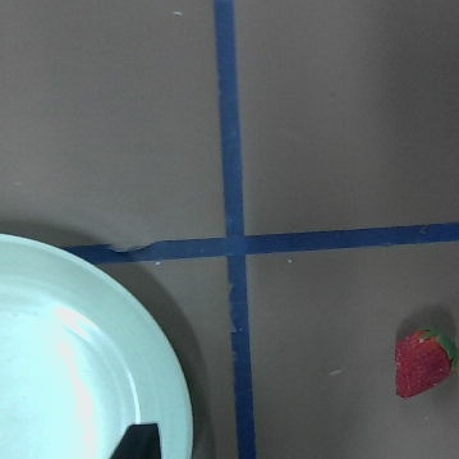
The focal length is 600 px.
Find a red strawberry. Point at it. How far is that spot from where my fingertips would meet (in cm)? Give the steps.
Where the fingertips would meet: at (340, 436), depth ≈ 15.9 cm
Red strawberry: at (427, 352), depth ≈ 31.0 cm
Forward = object depth − fingertip depth = 31.0 − 15.9 = 15.1 cm
Right of the fingertips ≈ 5.6 cm
Down from the fingertips ≈ -0.7 cm
Distance = √(forward² + right² + down²) = √(15.1² + 5.6² + (-0.7)²) = 16.1 cm
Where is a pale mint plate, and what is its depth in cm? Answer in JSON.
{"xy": [21, 361], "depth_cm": 30.5}
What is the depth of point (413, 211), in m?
0.316
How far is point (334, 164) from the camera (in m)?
0.308
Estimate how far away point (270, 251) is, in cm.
31.3
